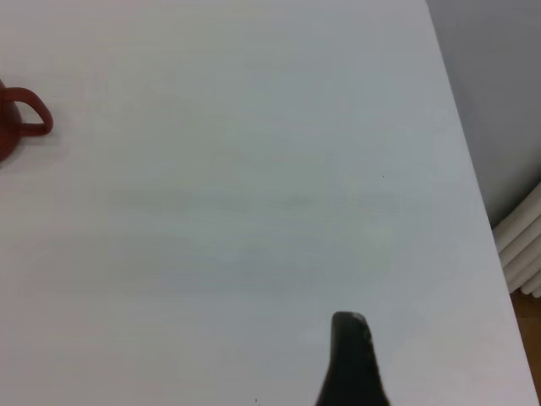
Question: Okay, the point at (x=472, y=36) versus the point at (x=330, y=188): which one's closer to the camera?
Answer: point at (x=330, y=188)

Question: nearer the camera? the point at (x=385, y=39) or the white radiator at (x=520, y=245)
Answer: point at (x=385, y=39)

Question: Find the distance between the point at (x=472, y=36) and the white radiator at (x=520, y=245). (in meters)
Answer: 0.703

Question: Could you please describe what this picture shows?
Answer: A mostly bare, pale tabletop is seen from above, with part of a dark red mug at the left edge, a black gripper finger at the bottom, and a white ribbed object beyond the table on the right.

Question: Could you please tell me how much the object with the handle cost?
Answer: Sorry, the photo can't show that.

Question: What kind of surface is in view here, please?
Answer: It is a smooth, plain, whitish tabletop.

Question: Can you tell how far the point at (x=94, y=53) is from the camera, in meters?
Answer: 0.632

